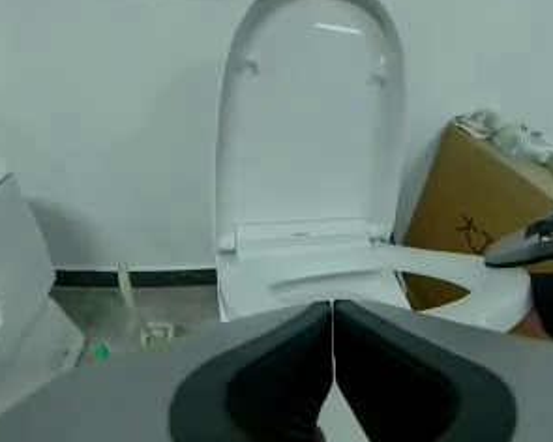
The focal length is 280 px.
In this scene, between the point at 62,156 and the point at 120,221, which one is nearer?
the point at 62,156

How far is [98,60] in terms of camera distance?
54.6 centimetres

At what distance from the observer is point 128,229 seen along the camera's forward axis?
86.5cm

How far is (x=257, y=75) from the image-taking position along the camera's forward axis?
45.8 centimetres

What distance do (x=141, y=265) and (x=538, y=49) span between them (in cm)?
157.3

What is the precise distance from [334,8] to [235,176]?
0.371 metres

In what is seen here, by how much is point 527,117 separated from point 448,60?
1.625ft

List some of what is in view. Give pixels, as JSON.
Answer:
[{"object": "seat", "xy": [443, 265]}]

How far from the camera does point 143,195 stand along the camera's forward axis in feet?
2.610

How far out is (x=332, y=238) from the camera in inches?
24.24

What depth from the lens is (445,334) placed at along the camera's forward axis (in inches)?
3.09

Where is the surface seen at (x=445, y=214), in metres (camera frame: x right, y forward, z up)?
(0.549, 0.830, 0.007)

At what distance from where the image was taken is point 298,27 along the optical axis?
0.425 metres

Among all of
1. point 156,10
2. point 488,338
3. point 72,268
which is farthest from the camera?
point 72,268

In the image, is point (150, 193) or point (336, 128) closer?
point (336, 128)

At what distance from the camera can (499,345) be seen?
0.065 metres

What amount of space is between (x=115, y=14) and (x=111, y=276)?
83.6cm

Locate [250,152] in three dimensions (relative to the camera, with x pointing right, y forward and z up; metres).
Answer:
(-0.052, 0.527, 0.128)
